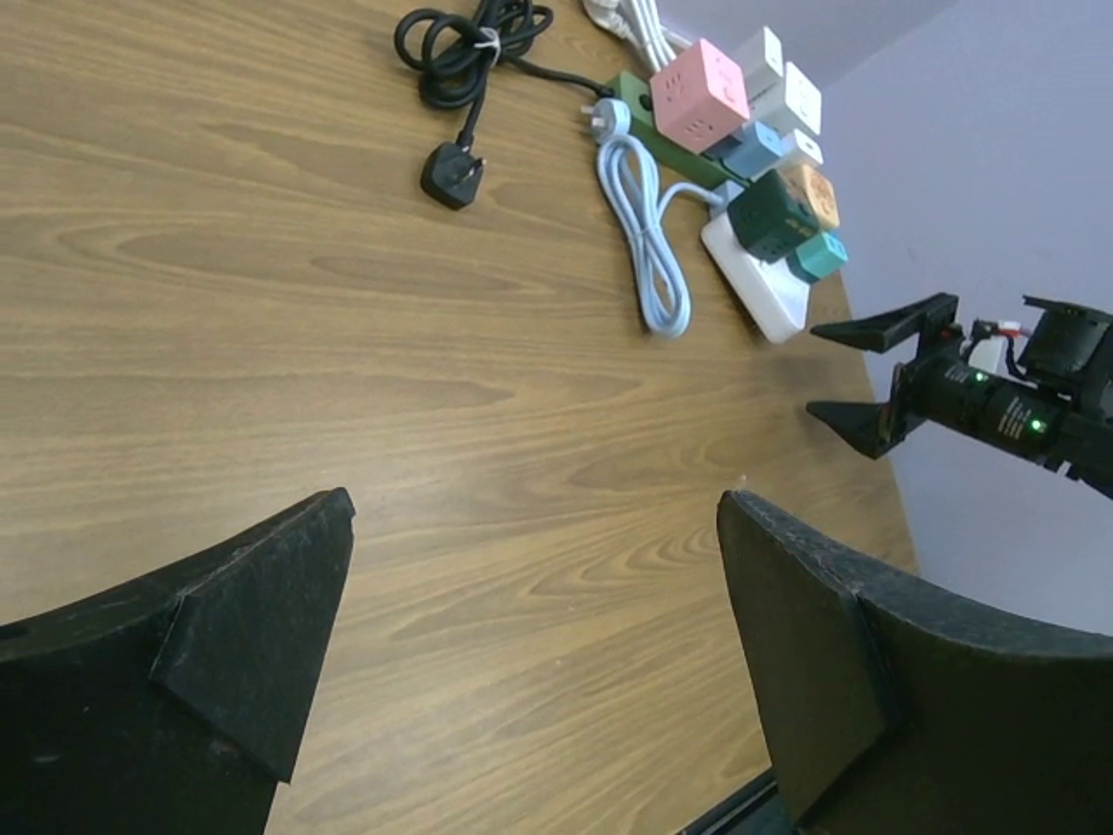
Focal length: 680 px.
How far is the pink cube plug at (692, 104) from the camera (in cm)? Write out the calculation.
Physical span ≈ 8.9 cm
Edge pixels: (659, 131), (738, 67)
Span in the image = √((738 - 659)² + (131 - 67)²) = 102 px
Distance = focal length × physical span / span in the image = 680 × 8.9 / 102 = 59.3 cm
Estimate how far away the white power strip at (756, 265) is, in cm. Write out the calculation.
Physical span ≈ 13.4 cm
Edge pixels: (721, 214), (800, 330)
Span in the image = √((800 - 721)² + (330 - 214)²) = 140 px
Distance = focal length × physical span / span in the image = 680 × 13.4 / 140 = 65.1 cm
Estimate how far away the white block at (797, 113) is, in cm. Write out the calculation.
Physical span ≈ 6.7 cm
Edge pixels: (772, 89), (819, 133)
Span in the image = √((819 - 772)² + (133 - 89)²) = 64 px
Distance = focal length × physical span / span in the image = 680 × 6.7 / 64 = 71.2 cm
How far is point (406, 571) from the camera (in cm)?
37.9
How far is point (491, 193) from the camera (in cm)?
49.2
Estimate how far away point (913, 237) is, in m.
0.820
